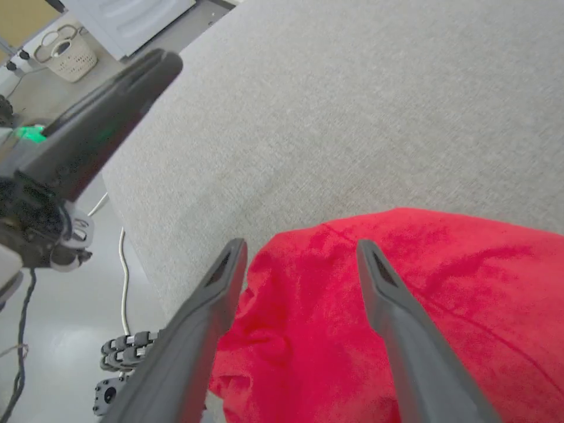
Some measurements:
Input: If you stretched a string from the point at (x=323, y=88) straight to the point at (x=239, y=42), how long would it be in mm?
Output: 159
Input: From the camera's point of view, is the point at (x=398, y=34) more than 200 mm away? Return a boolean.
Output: true
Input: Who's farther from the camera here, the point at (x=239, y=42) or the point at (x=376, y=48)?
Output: point at (x=239, y=42)
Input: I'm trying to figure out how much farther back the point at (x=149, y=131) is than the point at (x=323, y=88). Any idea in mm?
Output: 85
